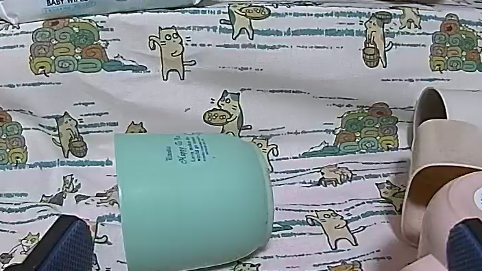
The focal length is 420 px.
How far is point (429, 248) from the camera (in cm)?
16.2
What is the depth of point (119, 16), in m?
0.360
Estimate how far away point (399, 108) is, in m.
0.425
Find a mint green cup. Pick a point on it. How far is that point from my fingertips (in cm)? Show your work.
Where the fingertips would meet: pixel (266, 207), depth ≈ 13.1 cm
Mint green cup: pixel (194, 195), depth ≈ 22.3 cm
Forward = object depth − fingertip depth = 22.3 − 13.1 = 9.2 cm
Right of the fingertips ≈ -3.9 cm
Down from the fingertips ≈ 1.8 cm
Straight-line distance = √(forward² + right² + down²) = √(9.2² + (-3.9)² + 1.8²) = 10.2 cm
